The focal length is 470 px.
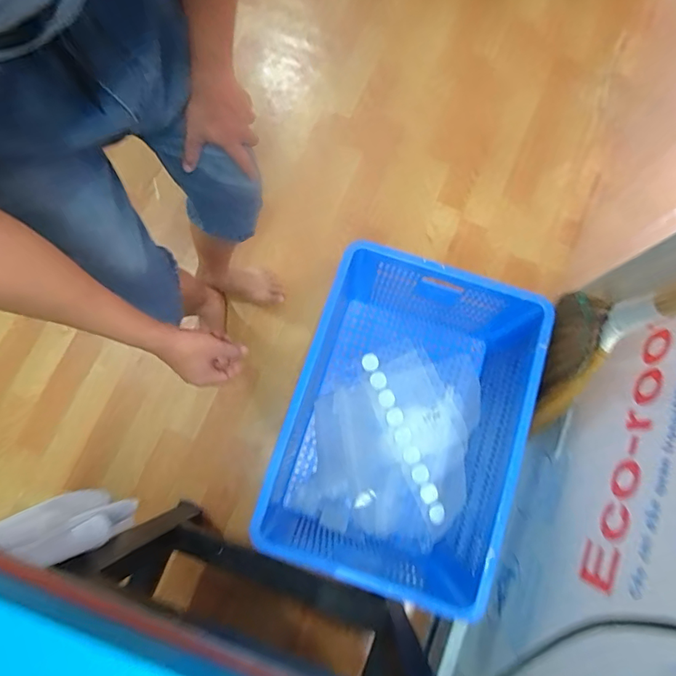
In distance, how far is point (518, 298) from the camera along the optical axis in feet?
2.979

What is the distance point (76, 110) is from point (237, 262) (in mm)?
746

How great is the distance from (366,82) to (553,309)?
90.6cm

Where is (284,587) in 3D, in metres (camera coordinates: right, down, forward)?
(-0.108, 0.504, 0.960)

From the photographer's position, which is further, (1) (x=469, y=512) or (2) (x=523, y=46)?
(2) (x=523, y=46)

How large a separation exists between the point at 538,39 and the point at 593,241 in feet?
2.132

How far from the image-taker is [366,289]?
1158mm

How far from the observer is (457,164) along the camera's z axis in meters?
1.375

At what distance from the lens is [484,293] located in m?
0.959

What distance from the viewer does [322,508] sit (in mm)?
1159

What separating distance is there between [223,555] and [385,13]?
157.3cm

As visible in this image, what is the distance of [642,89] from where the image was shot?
1.429 m

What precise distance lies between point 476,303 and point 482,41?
1.027 m

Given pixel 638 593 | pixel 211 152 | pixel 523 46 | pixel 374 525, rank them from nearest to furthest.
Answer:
1. pixel 638 593
2. pixel 211 152
3. pixel 374 525
4. pixel 523 46

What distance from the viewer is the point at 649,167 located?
4.715 ft

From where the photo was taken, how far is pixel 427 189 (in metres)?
1.350

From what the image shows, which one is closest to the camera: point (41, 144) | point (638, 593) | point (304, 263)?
point (41, 144)

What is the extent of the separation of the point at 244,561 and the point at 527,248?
107.1 centimetres

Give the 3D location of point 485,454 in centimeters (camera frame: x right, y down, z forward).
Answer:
(31.9, 25.1, 102.7)

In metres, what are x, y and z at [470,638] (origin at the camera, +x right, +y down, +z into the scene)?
(0.260, 0.587, 0.929)

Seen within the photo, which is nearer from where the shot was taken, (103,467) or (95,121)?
(95,121)

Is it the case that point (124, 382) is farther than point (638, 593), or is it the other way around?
point (124, 382)

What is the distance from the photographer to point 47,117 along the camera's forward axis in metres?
0.498
